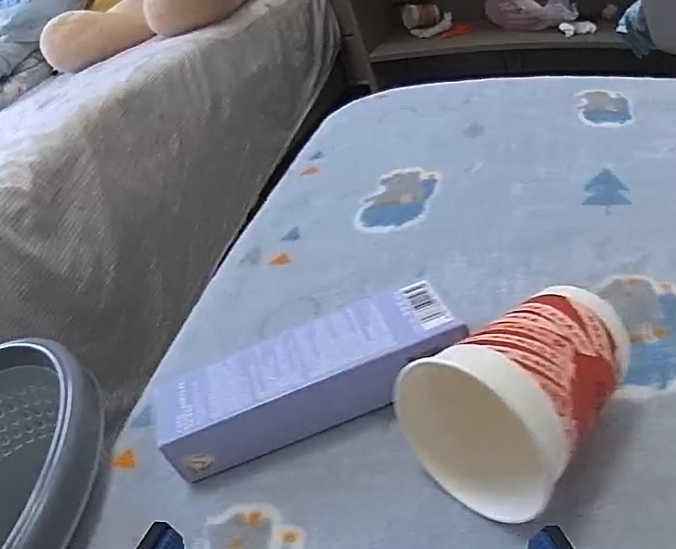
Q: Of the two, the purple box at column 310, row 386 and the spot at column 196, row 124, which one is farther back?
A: the spot at column 196, row 124
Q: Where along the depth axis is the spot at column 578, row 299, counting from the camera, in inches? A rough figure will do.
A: 8 in
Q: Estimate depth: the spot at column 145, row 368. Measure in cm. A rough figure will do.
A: 87 cm
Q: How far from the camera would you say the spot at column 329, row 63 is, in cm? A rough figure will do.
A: 151 cm
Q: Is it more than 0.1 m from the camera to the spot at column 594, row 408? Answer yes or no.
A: yes
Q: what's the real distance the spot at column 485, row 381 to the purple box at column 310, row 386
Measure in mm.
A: 97 mm
